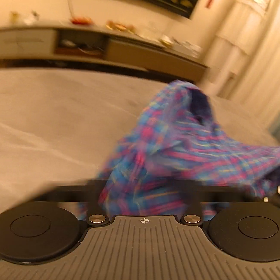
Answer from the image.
Along the viewing direction, how far away is the spot at pixel x=166, y=13?
134.8 centimetres.
Answer this for the image: the spot at pixel x=32, y=29 closer to the camera than the long low TV cabinet at pixel x=100, y=49?
Yes.
how far away is the spot at pixel x=183, y=30 from the camera in this shot
154.0 centimetres.
distance the grey marble-look table at pixel x=35, y=120 and the long low TV cabinet at pixel x=100, y=49
148.1 centimetres.
How much distance separates the camera from the spot at pixel x=22, y=175?
17.0 centimetres.
